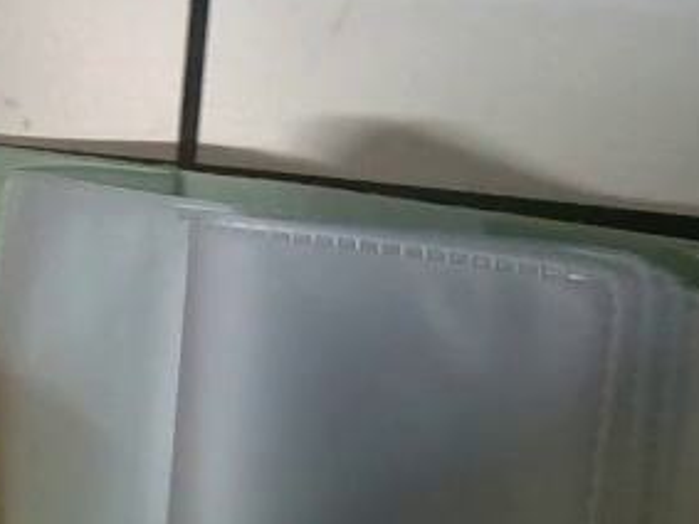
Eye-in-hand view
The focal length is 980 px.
> Where along the depth axis is the surface at column 1, row 221, counting from the camera? Report lengths in mm.
149 mm
> Where along the depth axis is the surface at column 638, row 517, counting from the camera? Report lengths in mm.
88 mm
> Where along the depth axis is the surface at column 339, row 35, counting from the camera? Report lengths in mm.
113 mm
> Where along the depth axis is the surface at column 685, row 55, counting from the camera? Report lengths in mm.
89 mm
> Where along the depth axis is the surface at column 608, row 386, counting from the camera? Report lengths in mm.
91 mm
> Where along the depth axis is the surface at column 586, row 342, counting from the camera? Report lengths in mm.
93 mm
